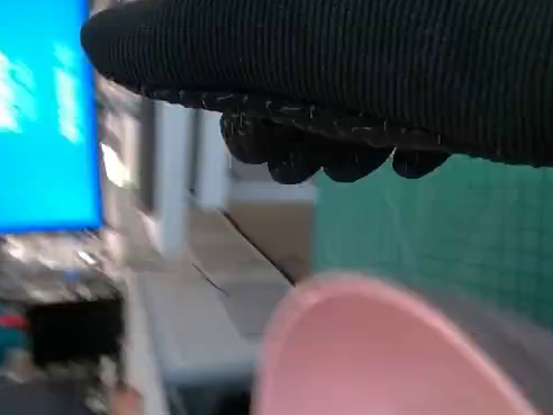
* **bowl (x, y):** <419, 406>
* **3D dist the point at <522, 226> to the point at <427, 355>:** 7.4 centimetres.
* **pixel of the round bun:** No round bun in view.
